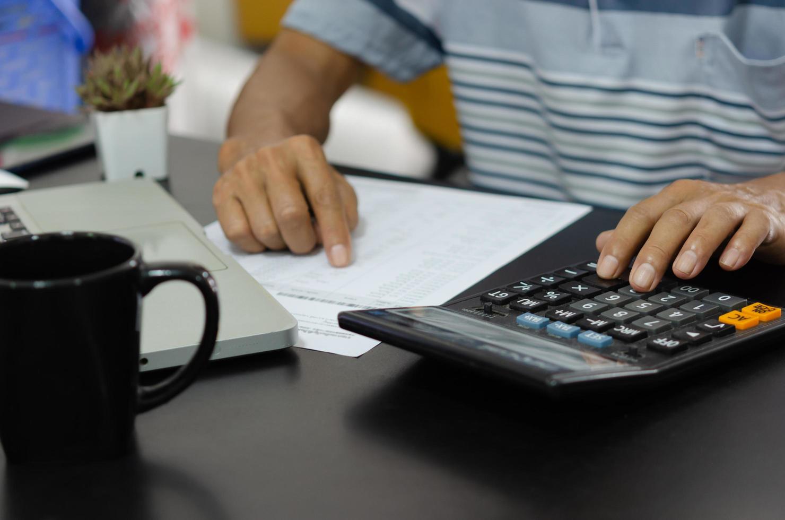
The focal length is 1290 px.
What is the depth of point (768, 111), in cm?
100.6
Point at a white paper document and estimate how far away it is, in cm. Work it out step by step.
Location: (402, 255)
Edge pixels: (271, 293), (588, 208)
Size in pixels = √((588 - 271)² + (293 - 208)²) = 328 px
Actual size ≈ 20.8 cm
Depth = focal length · actual size / size in pixels = 1290 · 20.8 / 328 = 81.8 cm
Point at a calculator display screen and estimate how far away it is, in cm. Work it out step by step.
Location: (498, 340)
Edge pixels: (371, 312), (625, 364)
Size in pixels = √((625 - 371)² + (364 - 312)²) = 259 px
Actual size ≈ 12.6 cm
Depth = focal length · actual size / size in pixels = 1290 · 12.6 / 259 = 62.8 cm
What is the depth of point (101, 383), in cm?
57.0
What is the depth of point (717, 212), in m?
0.747
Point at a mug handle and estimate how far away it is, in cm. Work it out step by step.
Location: (207, 335)
Edge pixels: (171, 397), (188, 264)
Size in pixels = √((188 - 171)² + (397 - 264)²) = 134 px
Actual size ≈ 6.1 cm
Depth = focal length · actual size / size in pixels = 1290 · 6.1 / 134 = 58.7 cm
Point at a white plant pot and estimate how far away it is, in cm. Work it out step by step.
Location: (132, 143)
Edge pixels: (93, 119), (166, 163)
Size in pixels = √((166 - 93)² + (163 - 119)²) = 85 px
Actual size ≈ 6.2 cm
Depth = focal length · actual size / size in pixels = 1290 · 6.2 / 85 = 94.1 cm
